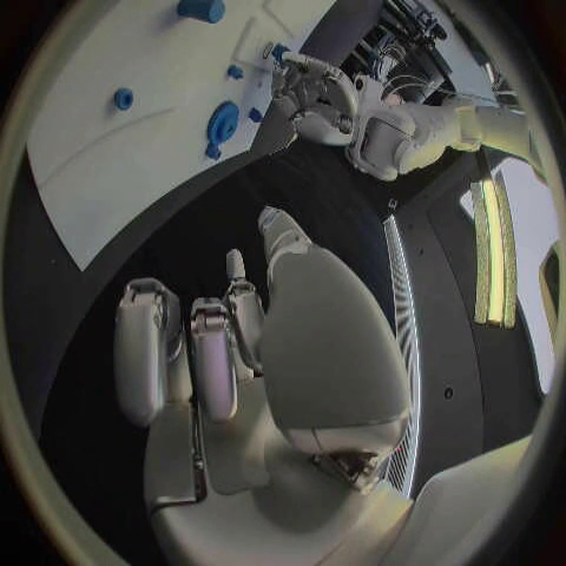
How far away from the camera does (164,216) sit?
231 mm

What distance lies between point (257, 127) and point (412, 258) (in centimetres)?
205.8

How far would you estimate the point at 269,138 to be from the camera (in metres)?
0.42

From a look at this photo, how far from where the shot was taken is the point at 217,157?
0.735ft

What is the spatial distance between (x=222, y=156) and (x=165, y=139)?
6.26 inches

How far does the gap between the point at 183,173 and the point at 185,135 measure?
0.06m

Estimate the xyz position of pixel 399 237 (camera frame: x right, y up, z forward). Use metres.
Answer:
(1.698, 0.511, 1.840)

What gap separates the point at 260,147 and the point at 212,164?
0.739 ft

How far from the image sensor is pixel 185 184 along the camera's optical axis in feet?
0.77

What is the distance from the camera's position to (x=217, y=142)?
0.674 feet

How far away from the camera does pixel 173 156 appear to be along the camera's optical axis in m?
0.16

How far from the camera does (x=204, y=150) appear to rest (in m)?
0.21

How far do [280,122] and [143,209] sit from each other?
1.387 ft

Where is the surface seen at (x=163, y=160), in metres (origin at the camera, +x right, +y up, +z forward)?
(-0.148, 0.125, 0.148)

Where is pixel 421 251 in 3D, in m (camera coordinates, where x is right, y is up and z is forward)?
(1.704, 0.296, 1.437)

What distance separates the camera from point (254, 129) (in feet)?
0.96

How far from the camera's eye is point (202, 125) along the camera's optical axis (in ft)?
0.54
